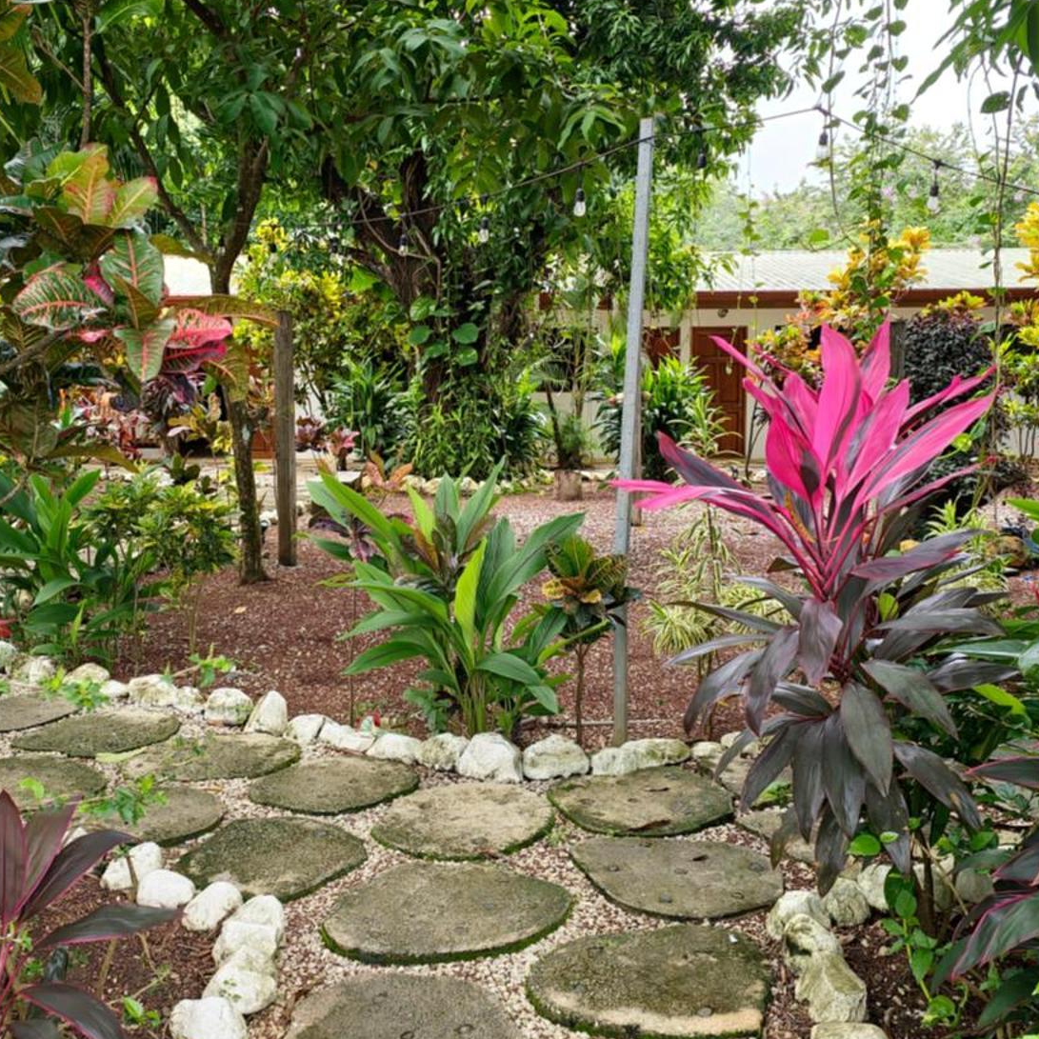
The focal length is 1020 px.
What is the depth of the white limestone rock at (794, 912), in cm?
176.1
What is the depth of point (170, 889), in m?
1.84
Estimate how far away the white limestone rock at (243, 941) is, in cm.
168.3
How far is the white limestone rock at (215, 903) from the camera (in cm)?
179.5
